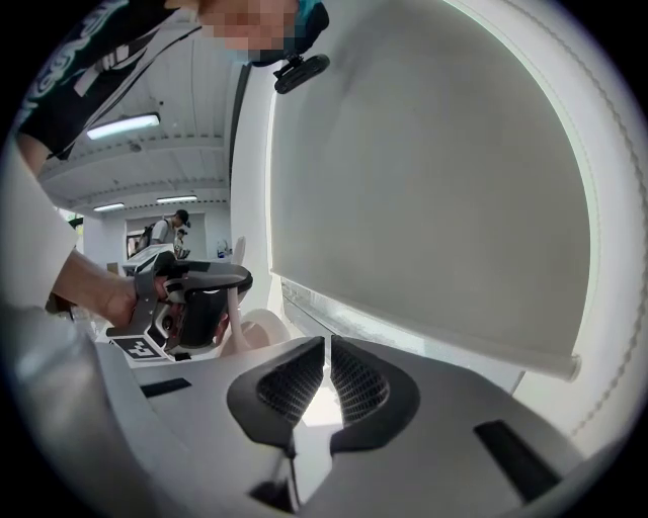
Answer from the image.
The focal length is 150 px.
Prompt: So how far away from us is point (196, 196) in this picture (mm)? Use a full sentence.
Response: The distance between the lens and point (196, 196) is 3015 millimeters.

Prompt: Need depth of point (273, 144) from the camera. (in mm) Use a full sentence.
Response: In this image, the depth of point (273, 144) is roughly 614 millimeters.

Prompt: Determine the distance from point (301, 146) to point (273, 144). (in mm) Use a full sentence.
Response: The direct distance between point (301, 146) and point (273, 144) works out to 385 millimeters.

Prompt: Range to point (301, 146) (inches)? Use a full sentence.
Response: The depth of point (301, 146) is 14.5 inches.

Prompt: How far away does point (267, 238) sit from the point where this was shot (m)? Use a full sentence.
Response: The distance from the camera to point (267, 238) is 0.694 meters.

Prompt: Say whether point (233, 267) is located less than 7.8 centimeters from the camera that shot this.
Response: no

